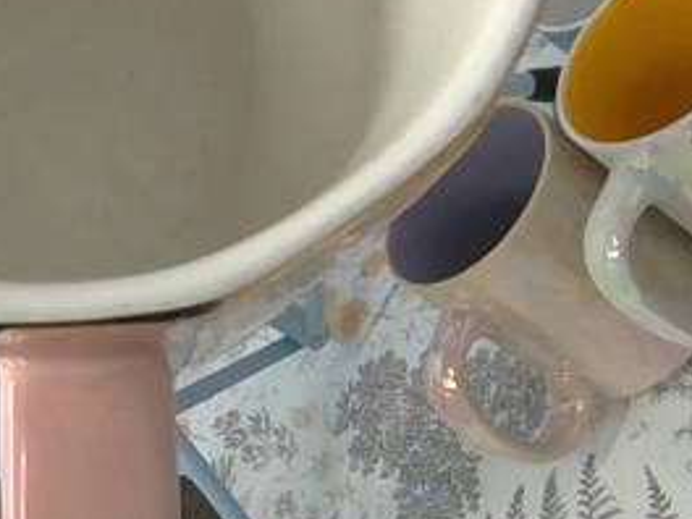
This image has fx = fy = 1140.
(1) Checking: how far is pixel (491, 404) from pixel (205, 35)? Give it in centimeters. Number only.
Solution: 43.9
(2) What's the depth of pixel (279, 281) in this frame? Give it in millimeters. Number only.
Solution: 104
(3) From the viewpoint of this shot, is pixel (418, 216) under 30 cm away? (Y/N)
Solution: N
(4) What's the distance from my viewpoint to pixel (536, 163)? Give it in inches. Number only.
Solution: 18.1
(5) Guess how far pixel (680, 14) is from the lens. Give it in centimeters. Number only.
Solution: 45.8
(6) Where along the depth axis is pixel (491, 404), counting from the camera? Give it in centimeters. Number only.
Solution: 58.4
